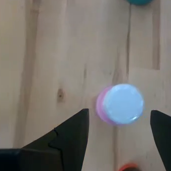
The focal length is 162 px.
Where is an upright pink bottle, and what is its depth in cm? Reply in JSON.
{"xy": [119, 103], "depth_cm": 10.3}
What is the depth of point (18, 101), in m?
0.187
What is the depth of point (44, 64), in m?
0.197
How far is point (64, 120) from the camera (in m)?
0.192
